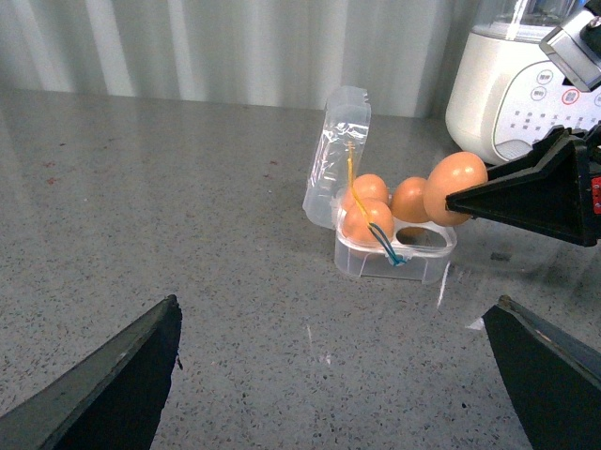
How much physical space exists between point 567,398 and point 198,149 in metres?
0.532

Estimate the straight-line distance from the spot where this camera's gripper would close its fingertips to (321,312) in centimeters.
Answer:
18.3

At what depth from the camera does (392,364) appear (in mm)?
245

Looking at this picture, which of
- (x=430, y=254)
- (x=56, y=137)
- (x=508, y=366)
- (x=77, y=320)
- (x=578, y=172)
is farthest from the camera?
(x=56, y=137)

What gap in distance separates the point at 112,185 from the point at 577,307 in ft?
1.567

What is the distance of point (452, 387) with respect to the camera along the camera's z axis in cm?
23.2

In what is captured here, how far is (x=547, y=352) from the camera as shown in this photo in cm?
7.9

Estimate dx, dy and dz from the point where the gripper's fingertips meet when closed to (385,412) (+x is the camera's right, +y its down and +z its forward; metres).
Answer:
(0.041, 0.084, 0.115)

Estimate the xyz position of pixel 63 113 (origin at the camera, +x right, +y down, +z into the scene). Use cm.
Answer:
(-41.9, -20.8, 65.8)

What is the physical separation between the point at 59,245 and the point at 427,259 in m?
0.320

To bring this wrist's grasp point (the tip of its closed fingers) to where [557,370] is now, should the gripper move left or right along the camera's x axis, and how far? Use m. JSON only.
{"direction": "right", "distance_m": 0.045}

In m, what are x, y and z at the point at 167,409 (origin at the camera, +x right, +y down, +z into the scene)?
(-0.075, 0.101, 0.211)

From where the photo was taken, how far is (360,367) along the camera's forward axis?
0.792ft

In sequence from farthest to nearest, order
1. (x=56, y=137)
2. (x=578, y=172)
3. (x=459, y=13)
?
(x=459, y=13)
(x=56, y=137)
(x=578, y=172)

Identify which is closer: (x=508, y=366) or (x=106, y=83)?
(x=508, y=366)

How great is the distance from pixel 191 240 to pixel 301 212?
12.0 cm

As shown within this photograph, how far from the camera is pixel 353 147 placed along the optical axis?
25.5 cm

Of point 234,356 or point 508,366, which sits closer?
point 508,366

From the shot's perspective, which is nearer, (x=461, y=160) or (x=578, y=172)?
(x=578, y=172)

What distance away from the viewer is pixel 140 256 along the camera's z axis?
326 millimetres

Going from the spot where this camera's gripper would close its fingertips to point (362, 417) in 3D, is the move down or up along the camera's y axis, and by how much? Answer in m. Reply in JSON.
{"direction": "down", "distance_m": 0.086}

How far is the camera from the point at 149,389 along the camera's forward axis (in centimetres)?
8.3

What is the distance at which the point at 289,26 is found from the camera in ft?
2.250

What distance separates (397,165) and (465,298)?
27.2 centimetres

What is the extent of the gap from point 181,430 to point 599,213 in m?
0.267

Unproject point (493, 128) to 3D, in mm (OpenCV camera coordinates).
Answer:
(253, -133, 486)

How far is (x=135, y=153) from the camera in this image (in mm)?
521
